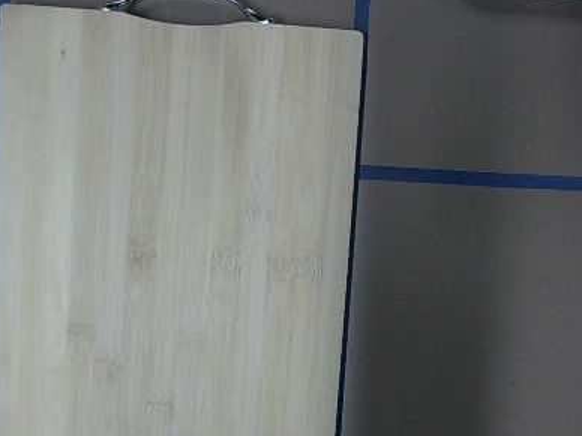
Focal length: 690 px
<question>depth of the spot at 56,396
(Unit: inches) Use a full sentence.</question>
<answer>The distance between the camera and the spot at 56,396 comes out to 19.4 in.</answer>
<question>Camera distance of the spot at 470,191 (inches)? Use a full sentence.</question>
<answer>The depth of the spot at 470,191 is 18.6 in.</answer>
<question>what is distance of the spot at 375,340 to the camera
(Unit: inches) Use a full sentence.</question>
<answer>The z-distance from the camera to the spot at 375,340 is 19.3 in.</answer>
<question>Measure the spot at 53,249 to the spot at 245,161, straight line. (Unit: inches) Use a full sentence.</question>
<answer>distance from the spot at 53,249 to the spot at 245,161 is roughly 5.6 in</answer>
